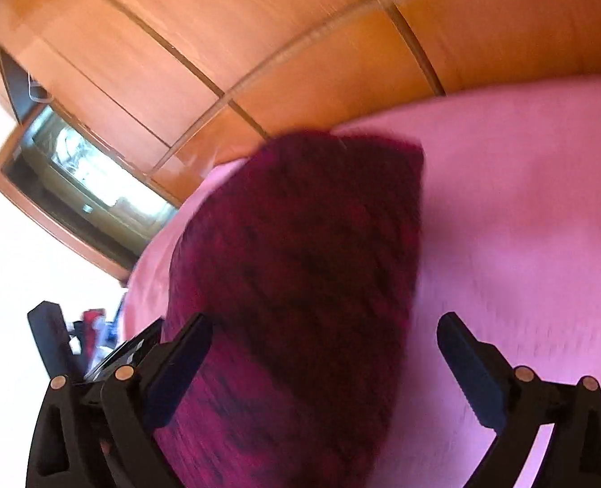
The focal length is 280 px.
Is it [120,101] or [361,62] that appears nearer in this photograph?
[361,62]

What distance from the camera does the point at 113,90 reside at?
23.49 inches

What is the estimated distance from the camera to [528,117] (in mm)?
182

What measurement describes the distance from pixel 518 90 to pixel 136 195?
11.925 feet

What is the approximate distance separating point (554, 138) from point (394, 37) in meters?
0.275

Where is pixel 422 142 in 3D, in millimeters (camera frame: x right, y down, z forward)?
(129, -109, 264)

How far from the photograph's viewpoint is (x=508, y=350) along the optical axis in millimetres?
110

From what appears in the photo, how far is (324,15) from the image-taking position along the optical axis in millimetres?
314

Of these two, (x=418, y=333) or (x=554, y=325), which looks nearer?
(x=554, y=325)

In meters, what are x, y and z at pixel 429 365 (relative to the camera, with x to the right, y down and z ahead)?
(0.072, 0.070, 0.136)

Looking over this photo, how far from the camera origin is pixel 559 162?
0.137 metres

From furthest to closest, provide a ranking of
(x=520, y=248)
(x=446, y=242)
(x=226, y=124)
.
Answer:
1. (x=226, y=124)
2. (x=446, y=242)
3. (x=520, y=248)

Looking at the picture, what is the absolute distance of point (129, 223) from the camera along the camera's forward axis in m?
3.072

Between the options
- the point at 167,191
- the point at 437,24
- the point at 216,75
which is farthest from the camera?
the point at 167,191

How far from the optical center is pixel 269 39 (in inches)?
15.03

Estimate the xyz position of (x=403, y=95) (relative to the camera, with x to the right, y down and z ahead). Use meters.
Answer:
(0.164, -0.244, 0.387)

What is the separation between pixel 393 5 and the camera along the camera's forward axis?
259mm

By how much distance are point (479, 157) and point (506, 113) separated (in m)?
0.081

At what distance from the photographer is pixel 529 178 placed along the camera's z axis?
152 millimetres

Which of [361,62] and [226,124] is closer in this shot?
[361,62]

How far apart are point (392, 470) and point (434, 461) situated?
0.94 inches

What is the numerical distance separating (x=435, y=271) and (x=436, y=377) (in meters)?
0.071

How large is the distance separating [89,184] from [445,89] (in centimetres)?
371.1
